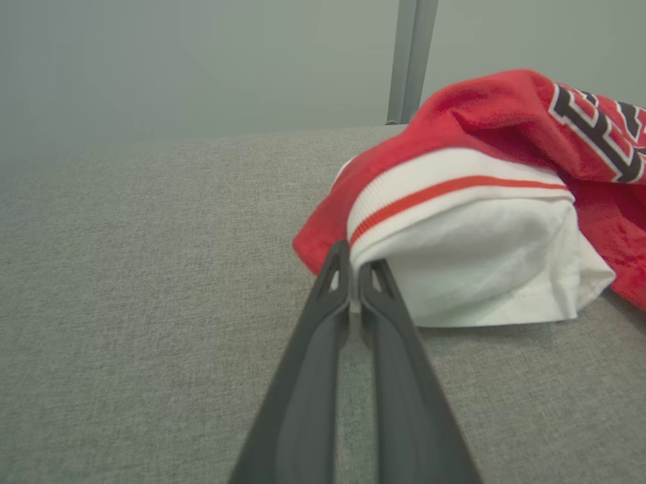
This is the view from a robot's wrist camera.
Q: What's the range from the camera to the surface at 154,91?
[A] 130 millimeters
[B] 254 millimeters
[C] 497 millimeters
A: [C]
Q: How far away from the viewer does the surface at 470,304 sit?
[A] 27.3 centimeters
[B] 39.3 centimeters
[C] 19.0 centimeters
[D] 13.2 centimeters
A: [D]
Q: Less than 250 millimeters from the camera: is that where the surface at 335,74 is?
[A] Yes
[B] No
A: [B]
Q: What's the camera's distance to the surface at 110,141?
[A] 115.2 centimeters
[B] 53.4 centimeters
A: [B]
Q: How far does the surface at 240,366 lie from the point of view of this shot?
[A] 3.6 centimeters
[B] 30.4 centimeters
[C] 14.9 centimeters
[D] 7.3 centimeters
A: [C]
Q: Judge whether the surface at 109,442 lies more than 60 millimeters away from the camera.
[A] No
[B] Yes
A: [B]
